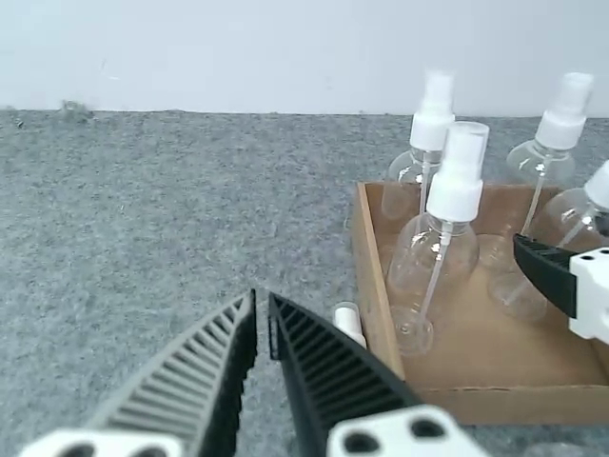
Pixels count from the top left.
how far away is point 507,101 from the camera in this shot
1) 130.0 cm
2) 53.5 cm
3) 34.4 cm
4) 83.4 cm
2
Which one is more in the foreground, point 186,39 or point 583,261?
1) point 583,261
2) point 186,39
1
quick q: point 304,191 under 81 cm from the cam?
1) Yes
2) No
1
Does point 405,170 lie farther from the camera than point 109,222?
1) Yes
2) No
2
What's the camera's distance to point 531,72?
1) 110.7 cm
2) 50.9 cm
2
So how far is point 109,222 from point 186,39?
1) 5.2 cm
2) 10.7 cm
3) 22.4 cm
3
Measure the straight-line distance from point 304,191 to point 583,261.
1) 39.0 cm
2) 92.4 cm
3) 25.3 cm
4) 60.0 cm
3
